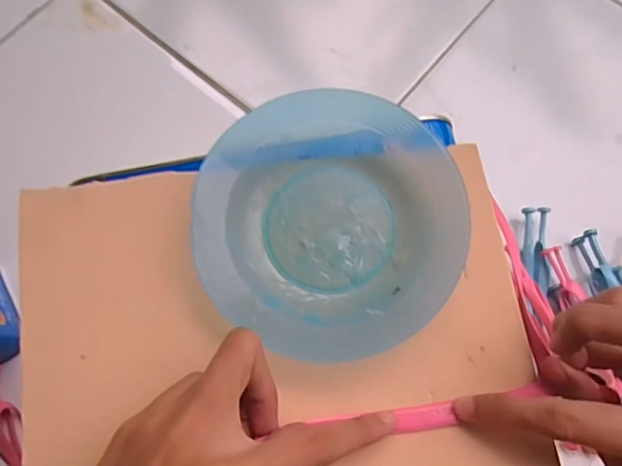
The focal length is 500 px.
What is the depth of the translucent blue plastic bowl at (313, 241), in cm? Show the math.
Opposite edges: (190, 225), (470, 225)
Real size ≈ 13.8 cm
Size in the image = 470 − 190 = 280 px
Distance from the camera = focal length × real size ÷ size in the image = 500 × 13.8 ÷ 280 = 24.6 cm
